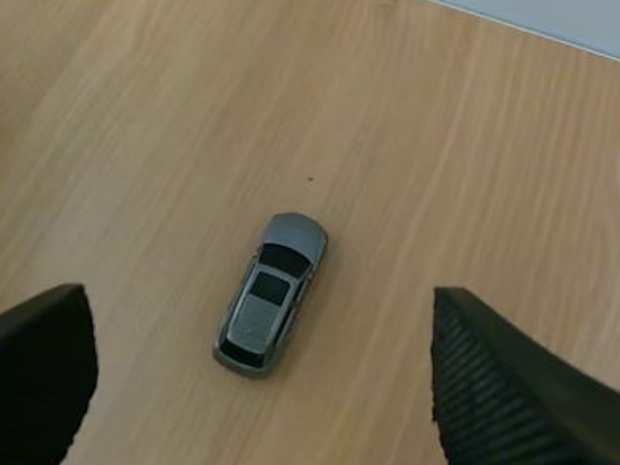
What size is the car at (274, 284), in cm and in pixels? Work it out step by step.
Physical size ≈ 6.6 cm
Edges: (237, 372), (304, 216)
Apparent size = √((304 - 237)² + (372 - 216)²) = 170 px
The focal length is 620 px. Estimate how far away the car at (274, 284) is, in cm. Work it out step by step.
Distance = focal length · physical size / apparent size = 620 · 6.6 / 170 = 24.1 cm
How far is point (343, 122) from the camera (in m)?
0.296
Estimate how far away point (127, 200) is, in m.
0.278
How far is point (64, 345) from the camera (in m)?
0.102
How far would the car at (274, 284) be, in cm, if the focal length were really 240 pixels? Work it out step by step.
Distance = focal length · physical size / apparent size = 240 · 6.6 / 170 = 9.3 cm
